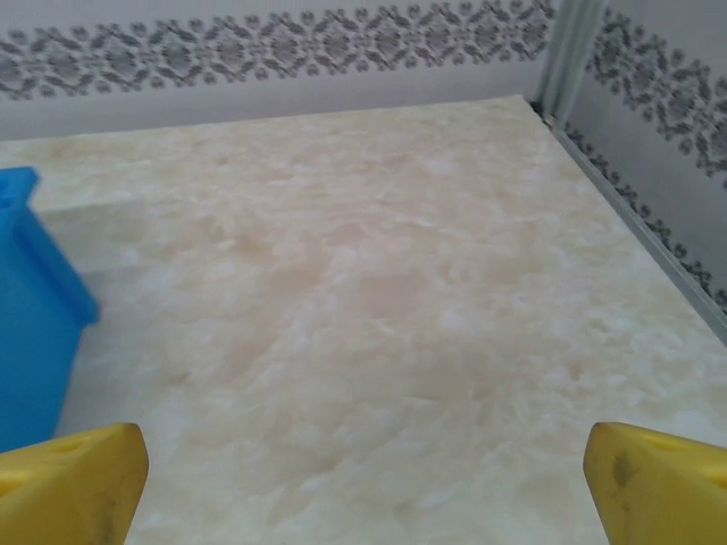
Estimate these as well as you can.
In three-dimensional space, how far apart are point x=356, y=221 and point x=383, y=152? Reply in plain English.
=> Roughly 11.7cm in a straight line.
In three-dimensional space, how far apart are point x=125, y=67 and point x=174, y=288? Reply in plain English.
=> Roughly 30.1cm in a straight line.
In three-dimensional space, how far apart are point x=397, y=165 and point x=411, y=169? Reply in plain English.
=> Roughly 1.7cm in a straight line.
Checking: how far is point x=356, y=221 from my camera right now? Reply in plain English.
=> Close to 40.8cm.
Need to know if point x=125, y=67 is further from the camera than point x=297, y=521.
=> yes
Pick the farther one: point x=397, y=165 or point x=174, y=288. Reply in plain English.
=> It's point x=397, y=165.
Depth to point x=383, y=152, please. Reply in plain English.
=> Estimated at 48.4cm.
